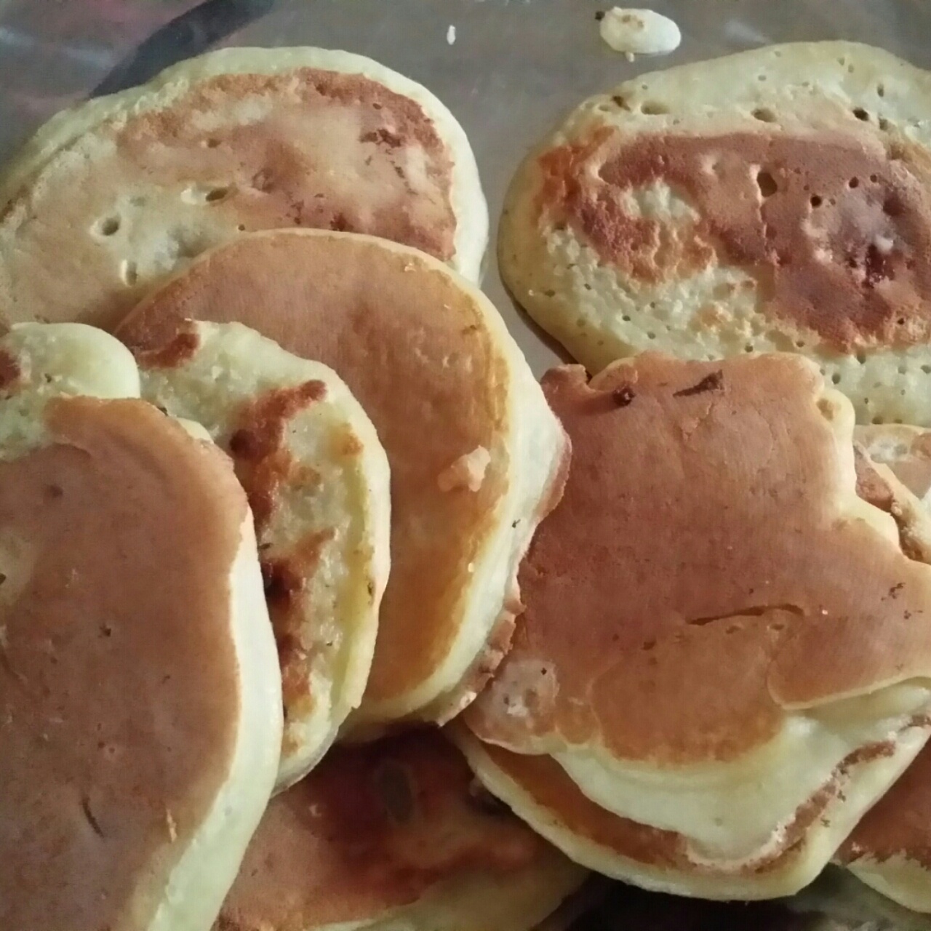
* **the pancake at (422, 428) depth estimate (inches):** 12.6
